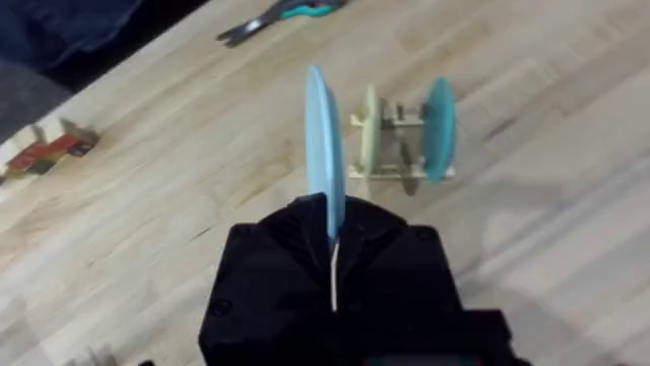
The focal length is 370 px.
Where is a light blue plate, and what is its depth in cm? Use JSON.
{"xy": [439, 133], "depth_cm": 37.9}
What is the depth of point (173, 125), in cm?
55.0
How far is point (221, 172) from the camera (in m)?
0.519
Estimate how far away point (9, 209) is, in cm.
57.9
